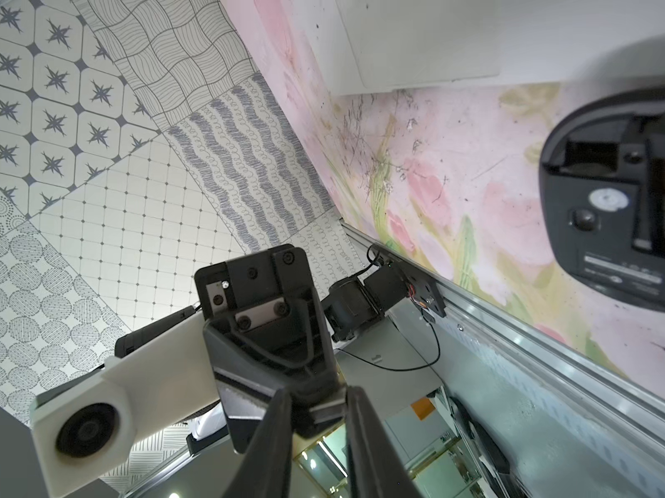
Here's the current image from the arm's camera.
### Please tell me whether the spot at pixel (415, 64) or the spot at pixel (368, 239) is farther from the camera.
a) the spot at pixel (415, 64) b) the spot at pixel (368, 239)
b

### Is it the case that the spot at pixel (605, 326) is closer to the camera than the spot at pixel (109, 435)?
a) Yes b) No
b

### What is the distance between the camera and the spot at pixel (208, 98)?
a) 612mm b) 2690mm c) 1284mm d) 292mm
a

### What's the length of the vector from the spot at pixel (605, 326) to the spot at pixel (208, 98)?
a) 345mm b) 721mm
b

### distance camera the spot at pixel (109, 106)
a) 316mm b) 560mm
b

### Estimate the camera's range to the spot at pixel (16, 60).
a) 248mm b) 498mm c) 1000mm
b

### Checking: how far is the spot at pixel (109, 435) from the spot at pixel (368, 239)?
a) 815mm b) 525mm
b

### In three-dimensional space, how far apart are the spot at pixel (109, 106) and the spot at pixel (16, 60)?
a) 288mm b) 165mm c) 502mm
b

